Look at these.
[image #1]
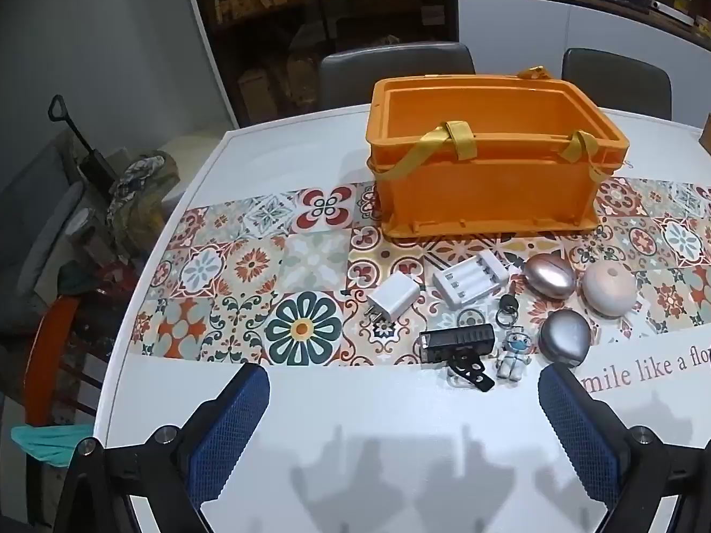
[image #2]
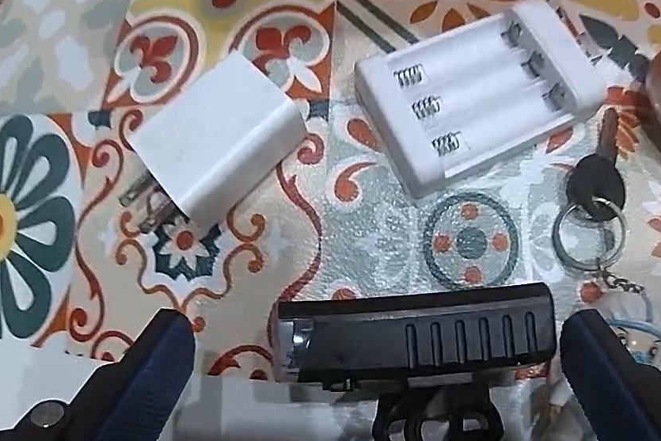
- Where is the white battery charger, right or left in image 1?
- right
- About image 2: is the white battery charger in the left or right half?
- right
